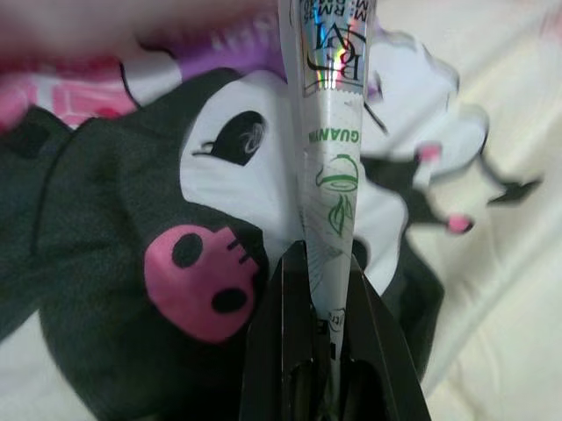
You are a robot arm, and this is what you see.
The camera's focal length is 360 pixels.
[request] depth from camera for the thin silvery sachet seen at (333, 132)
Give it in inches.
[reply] 2.7in
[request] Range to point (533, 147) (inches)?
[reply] 6.5in
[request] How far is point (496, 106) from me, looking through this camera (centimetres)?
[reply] 16.8cm
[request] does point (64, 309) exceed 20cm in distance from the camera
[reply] no
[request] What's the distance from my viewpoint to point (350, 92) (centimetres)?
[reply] 6.9cm
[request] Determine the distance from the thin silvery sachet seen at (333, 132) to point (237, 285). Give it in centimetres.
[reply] 6.2cm
